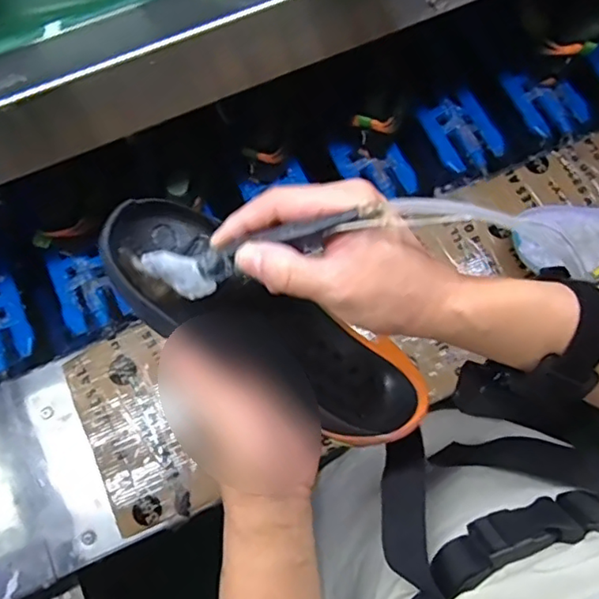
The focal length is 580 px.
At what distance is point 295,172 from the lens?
0.836 metres

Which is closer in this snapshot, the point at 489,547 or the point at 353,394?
the point at 489,547

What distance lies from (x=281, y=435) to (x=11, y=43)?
0.318 metres

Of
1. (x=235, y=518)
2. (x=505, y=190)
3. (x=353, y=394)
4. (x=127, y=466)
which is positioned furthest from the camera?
(x=505, y=190)

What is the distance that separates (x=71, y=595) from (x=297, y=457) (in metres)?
0.491

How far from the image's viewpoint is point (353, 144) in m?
0.842

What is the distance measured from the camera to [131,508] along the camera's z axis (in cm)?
66.8

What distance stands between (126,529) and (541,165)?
2.343 feet

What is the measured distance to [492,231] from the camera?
30.16 inches

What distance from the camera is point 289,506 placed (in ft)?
1.222

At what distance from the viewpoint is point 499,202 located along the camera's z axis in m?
0.788

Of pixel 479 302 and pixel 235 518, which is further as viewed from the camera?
pixel 235 518

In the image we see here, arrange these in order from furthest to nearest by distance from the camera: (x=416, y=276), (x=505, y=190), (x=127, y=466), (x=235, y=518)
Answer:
1. (x=505, y=190)
2. (x=127, y=466)
3. (x=235, y=518)
4. (x=416, y=276)

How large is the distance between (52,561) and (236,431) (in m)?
0.431

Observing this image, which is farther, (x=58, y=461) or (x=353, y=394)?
(x=58, y=461)

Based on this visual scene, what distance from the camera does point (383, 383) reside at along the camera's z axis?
0.413 m

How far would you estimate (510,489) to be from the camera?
391 mm

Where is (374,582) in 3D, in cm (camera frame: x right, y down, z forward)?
(5.3, 20.0, 41.0)

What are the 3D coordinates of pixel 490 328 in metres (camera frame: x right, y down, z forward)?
(0.107, 0.016, 0.325)

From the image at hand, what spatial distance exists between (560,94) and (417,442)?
0.698m

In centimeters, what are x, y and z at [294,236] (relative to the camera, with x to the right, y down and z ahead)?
(-0.3, -3.4, 31.3)

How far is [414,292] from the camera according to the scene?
317 millimetres

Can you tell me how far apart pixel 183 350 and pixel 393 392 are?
149 mm
